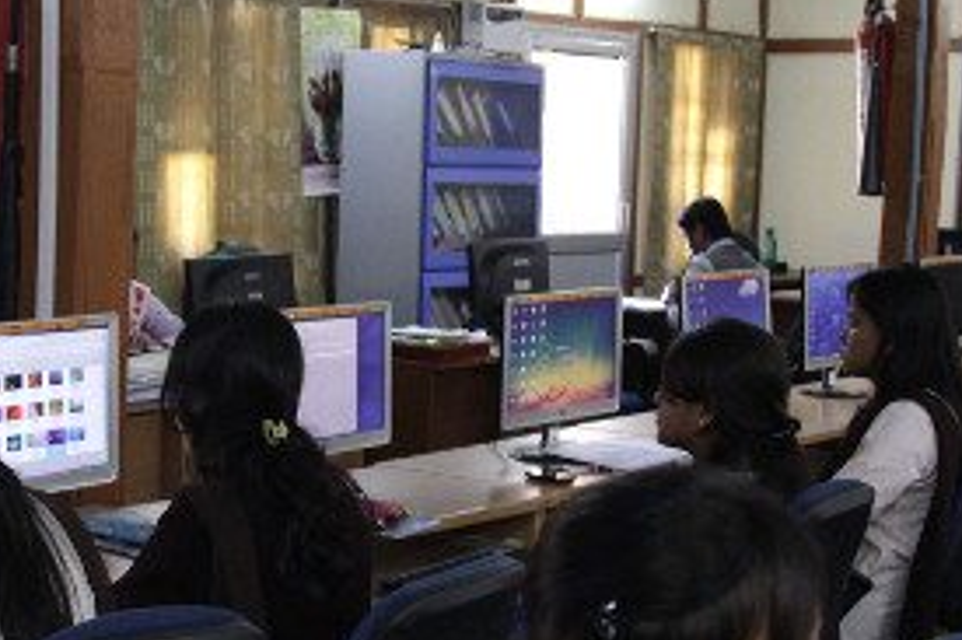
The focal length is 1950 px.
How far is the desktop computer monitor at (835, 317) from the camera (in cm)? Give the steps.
Edge pixels: (840, 266), (807, 371)
True size ≈ 35.7 cm
Size in the image = √((840 - 807)² + (371 - 266)²) = 110 px
Distance from the camera = focal length × true size / size in the image = 1950 × 35.7 / 110 = 632.9 cm
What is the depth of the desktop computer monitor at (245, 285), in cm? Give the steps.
Edge pixels: (182, 288), (295, 276)
True size ≈ 34.8 cm
Size in the image = √((295 - 182)² + (288 - 276)²) = 114 px
Distance from the camera = focal length × true size / size in the image = 1950 × 34.8 / 114 = 595.3 cm
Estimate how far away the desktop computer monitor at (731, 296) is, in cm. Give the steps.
Edge pixels: (680, 300), (770, 300)
True size ≈ 28.6 cm
Size in the image = 770 - 680 = 90 px
Distance from the camera = focal length × true size / size in the image = 1950 × 28.6 / 90 = 619.7 cm
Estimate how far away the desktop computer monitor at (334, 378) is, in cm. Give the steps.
Edge pixels: (341, 306), (341, 454)
True size ≈ 34.8 cm
Size in the image = 454 - 306 = 148 px
Distance from the camera = focal length × true size / size in the image = 1950 × 34.8 / 148 = 458.5 cm
